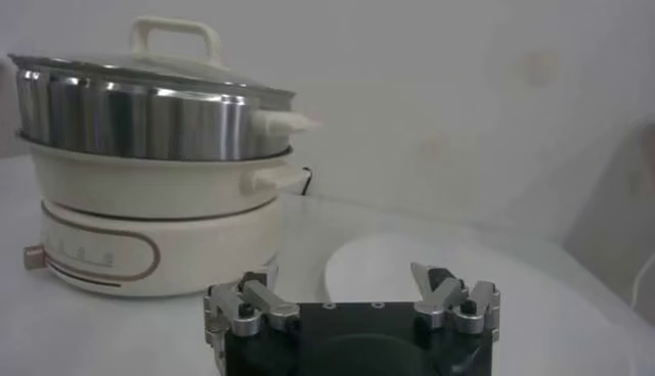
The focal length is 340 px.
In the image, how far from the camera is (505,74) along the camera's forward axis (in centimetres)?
61.9

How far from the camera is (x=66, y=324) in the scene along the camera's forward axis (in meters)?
0.30

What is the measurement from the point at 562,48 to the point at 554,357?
526 mm

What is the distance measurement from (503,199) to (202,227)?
1.936 feet

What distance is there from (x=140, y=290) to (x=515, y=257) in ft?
1.82

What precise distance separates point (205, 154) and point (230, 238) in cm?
9.7

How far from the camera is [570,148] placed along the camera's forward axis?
2.074ft

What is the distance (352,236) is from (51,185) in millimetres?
400

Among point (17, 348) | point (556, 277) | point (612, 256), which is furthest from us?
point (612, 256)

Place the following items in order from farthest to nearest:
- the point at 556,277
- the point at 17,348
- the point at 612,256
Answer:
the point at 612,256
the point at 556,277
the point at 17,348

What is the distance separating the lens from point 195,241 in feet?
1.10

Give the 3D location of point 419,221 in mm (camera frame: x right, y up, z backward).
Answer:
(178, -59, -688)

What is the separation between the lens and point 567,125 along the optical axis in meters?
0.62

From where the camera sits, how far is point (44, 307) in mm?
320

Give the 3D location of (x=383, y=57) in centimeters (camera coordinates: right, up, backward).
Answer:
(10.0, 26.0, -65.4)

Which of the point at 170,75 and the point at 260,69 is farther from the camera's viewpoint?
the point at 260,69

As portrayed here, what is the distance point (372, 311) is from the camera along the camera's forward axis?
0.16 metres

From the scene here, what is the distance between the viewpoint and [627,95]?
1.937ft

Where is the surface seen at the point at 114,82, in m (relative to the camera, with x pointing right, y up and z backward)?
(-0.177, 0.090, -0.274)

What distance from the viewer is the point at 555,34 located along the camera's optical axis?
0.59 meters

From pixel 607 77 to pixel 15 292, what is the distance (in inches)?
34.99

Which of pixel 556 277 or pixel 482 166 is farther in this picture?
pixel 482 166

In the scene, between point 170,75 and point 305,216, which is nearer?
point 170,75
